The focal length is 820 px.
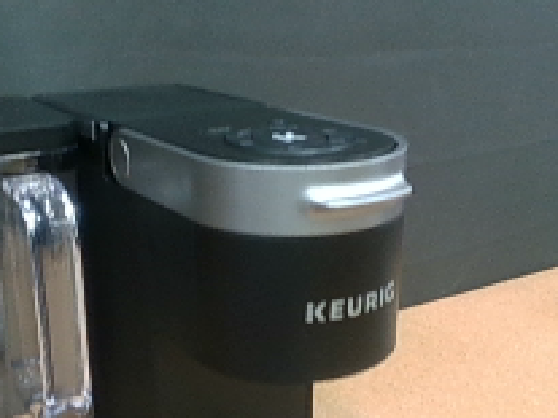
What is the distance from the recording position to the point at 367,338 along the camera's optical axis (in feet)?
1.349

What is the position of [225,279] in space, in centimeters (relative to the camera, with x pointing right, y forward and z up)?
(-2.6, 39.6, -3.4)

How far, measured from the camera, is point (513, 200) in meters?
1.017

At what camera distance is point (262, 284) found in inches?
15.33

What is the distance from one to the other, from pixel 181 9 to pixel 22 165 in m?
0.298

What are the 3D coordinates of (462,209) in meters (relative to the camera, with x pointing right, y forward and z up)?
(0.211, 0.968, 0.000)

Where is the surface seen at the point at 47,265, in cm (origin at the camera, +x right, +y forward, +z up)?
(-12.8, 45.0, -3.1)

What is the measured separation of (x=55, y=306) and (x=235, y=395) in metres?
0.127

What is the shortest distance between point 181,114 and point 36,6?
0.229m

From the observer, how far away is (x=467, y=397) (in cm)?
78.4

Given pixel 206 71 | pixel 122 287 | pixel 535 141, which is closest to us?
pixel 122 287

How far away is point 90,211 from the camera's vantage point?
0.496 metres

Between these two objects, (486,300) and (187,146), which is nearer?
(187,146)

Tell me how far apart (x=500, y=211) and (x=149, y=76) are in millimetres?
488

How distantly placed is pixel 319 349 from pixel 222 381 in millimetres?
120

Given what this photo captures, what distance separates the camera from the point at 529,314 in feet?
3.200

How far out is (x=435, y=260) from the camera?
3.211ft

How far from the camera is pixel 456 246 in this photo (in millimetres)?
991

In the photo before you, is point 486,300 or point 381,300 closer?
point 381,300

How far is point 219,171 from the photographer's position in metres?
0.382

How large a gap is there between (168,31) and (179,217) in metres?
0.344

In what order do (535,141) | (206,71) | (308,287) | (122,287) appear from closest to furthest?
(308,287)
(122,287)
(206,71)
(535,141)
